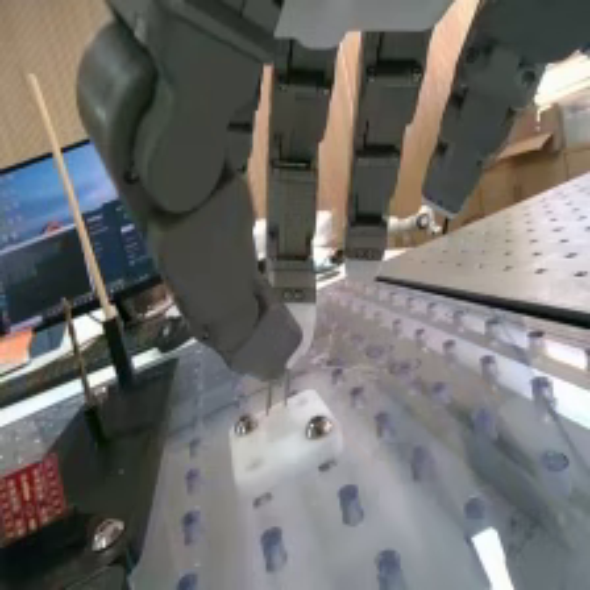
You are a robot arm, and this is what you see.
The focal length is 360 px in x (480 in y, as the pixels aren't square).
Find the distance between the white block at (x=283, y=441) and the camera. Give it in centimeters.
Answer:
Maybe 13.2 centimeters.
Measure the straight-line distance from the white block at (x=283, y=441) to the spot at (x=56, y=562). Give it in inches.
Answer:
Estimated: 3.0 inches.
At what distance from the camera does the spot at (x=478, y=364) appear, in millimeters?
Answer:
Estimated at 148 millimeters.
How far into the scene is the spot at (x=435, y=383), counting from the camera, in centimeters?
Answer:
Its depth is about 14.6 centimeters.
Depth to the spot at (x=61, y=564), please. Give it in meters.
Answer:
The depth is 0.111 meters.
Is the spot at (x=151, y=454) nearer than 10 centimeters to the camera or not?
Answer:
no
